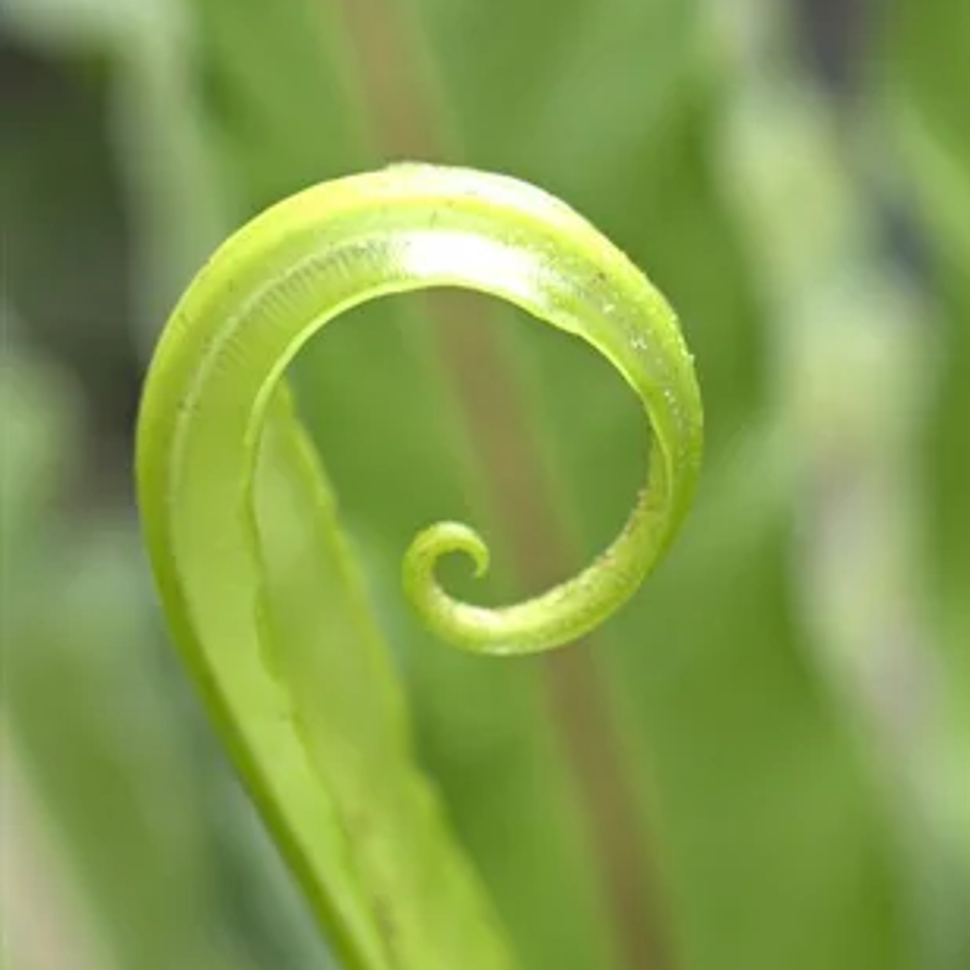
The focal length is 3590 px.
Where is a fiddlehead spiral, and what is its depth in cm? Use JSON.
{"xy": [403, 258], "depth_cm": 26.1}
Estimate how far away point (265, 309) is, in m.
0.263
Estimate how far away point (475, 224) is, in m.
0.258
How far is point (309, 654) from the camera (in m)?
0.290
